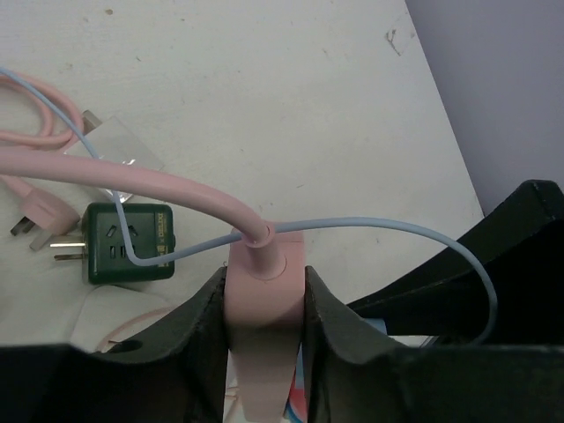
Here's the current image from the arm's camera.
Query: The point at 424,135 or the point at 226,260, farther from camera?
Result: the point at 424,135
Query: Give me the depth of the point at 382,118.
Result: 20.6 inches
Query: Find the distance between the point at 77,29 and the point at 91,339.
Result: 10.2 inches
